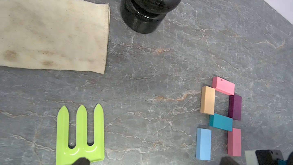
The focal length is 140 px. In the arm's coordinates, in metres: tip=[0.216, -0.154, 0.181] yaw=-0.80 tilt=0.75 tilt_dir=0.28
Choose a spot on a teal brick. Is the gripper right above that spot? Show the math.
Teal brick: at (221, 122)
Where the gripper would land: (114, 133)
Gap right in the picture ≈ 0.243 m
Gap up in the picture ≈ 0.012 m
Picture right, in the arm's axes = (cos(yaw), sin(yaw)) = (cos(-0.80), sin(-0.80)) = (0.697, -0.717)
Picture up, in the arm's axes = (-sin(yaw), cos(yaw)) = (0.717, 0.697)
Move = gap right × picture right + gap up × picture up = 0.243 × (0.697, -0.717) + 0.012 × (0.717, 0.697) = (0.178, -0.166) m
Target = tip + move = (0.216, -0.154) + (0.178, -0.166) = (0.394, -0.320) m
Length of the move = √(0.178² + (-0.166)²) = 0.243 m
Lined up (within 0.02 m)? 0.243 ≥ 0.02, so no
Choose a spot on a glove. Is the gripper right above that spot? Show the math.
Glove: at (39, 30)
Where the gripper would land: (114, 133)
Gap right in the picture ≈ -0.125 m
Gap up in the picture ≈ 0.157 m
Picture right, in the arm's axes = (cos(yaw), sin(yaw)) = (cos(-0.80), sin(-0.80)) = (0.697, -0.717)
Picture up, in the arm's axes = (-sin(yaw), cos(yaw)) = (0.717, 0.697)
Move = gap right × picture right + gap up × picture up = -0.125 × (0.697, -0.717) + 0.157 × (0.717, 0.697) = (0.025, 0.199) m
Target = tip + move = (0.216, -0.154) + (0.025, 0.199) = (0.241, 0.045) m
Length of the move = √(0.025² + 0.199²) = 0.201 m
Lined up (within 0.02 m)? 0.201 ≥ 0.02, so no
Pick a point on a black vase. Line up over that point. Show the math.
Black vase: at (148, 0)
Where the gripper would land: (114, 133)
Gap right in the picture ≈ 0.032 m
Gap up in the picture ≈ 0.194 m
Picture right, in the arm's axes = (cos(yaw), sin(yaw)) = (cos(-0.80), sin(-0.80)) = (0.697, -0.717)
Picture up, in the arm's axes = (-sin(yaw), cos(yaw)) = (0.717, 0.697)
Move = gap right × picture right + gap up × picture up = 0.032 × (0.697, -0.717) + 0.194 × (0.717, 0.697) = (0.161, 0.112) m
Target = tip + move = (0.216, -0.154) + (0.161, 0.112) = (0.377, -0.042) m
Length of the move = √(0.161² + 0.112²) = 0.196 m
Lined up to begin with (within 0.02 m)? 0.196 ≥ 0.02, so no
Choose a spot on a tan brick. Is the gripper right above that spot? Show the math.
Tan brick: at (207, 99)
Where the gripper would land: (114, 133)
Gap right in the picture ≈ 0.206 m
Gap up in the picture ≈ 0.060 m
Picture right, in the arm's axes = (cos(yaw), sin(yaw)) = (cos(-0.80), sin(-0.80)) = (0.697, -0.717)
Picture up, in the arm's axes = (-sin(yaw), cos(yaw)) = (0.717, 0.697)
Move = gap right × picture right + gap up × picture up = 0.206 × (0.697, -0.717) + 0.060 × (0.717, 0.697) = (0.187, -0.106) m
Target = tip + move = (0.216, -0.154) + (0.187, -0.106) = (0.403, -0.260) m
Length of the move = √(0.187² + (-0.106)²) = 0.215 m
Lined up (within 0.02 m)? 0.215 ≥ 0.02, so no
